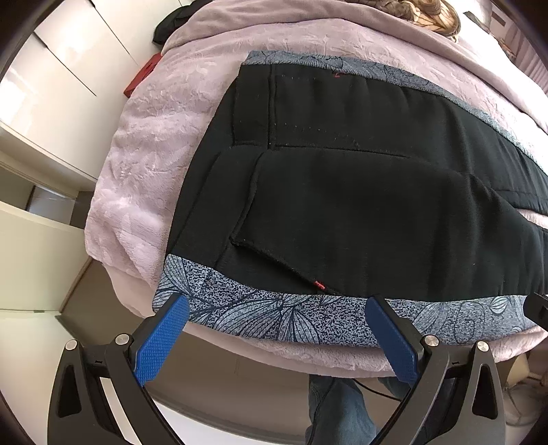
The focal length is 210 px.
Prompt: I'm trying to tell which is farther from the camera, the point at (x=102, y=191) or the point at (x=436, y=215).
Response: point at (x=102, y=191)

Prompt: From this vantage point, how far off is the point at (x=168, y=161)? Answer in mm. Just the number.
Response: 252

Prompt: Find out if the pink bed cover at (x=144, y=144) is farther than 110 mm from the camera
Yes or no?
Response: yes

